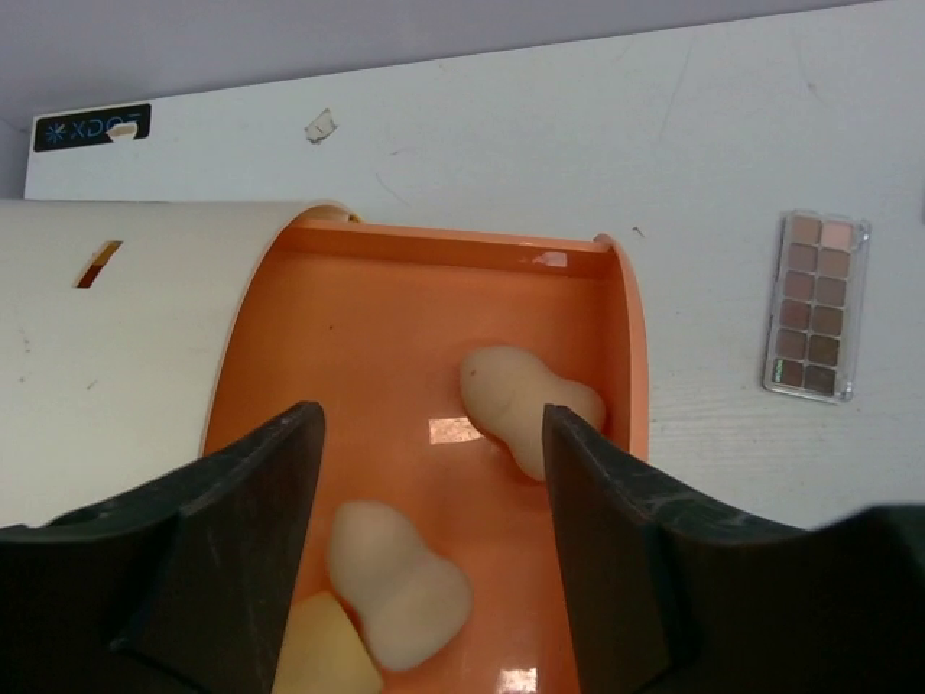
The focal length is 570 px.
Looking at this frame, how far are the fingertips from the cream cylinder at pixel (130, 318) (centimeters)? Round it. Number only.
10
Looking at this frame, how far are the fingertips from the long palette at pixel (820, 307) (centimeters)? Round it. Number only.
35
